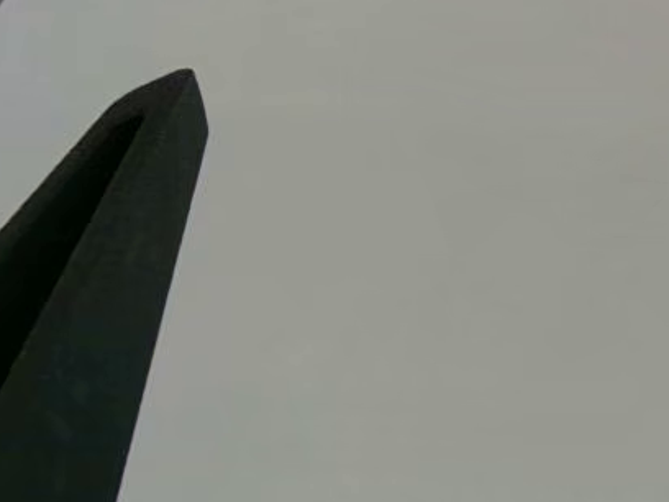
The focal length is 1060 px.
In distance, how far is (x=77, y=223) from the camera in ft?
0.328

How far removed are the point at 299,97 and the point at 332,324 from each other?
109mm

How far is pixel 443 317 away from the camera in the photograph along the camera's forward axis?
1.111ft

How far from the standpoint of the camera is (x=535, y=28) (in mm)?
427

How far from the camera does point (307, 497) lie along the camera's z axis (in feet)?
1.003

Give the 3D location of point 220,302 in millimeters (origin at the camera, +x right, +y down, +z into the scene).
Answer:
(-34, 16, 355)

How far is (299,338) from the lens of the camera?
341mm

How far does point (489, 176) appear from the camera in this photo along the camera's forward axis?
376mm

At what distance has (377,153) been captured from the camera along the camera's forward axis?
1.280 feet

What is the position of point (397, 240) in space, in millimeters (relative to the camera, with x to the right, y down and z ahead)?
(22, -4, 361)

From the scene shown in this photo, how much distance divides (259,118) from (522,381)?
0.152 metres

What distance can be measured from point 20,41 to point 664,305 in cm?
28.3

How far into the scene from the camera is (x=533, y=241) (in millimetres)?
354

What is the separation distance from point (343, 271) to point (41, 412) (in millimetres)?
273

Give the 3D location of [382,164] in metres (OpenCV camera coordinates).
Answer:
(0.019, -0.031, 0.386)

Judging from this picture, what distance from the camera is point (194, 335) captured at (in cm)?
34.7

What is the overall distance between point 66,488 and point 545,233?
0.284 metres

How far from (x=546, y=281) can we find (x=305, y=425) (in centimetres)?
8.9
